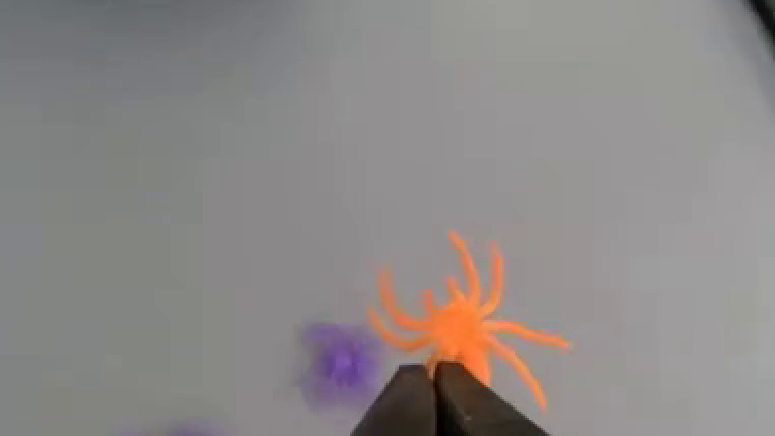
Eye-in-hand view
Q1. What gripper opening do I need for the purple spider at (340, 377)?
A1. 2.4 cm

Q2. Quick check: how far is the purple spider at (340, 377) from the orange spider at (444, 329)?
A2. 4.5 cm

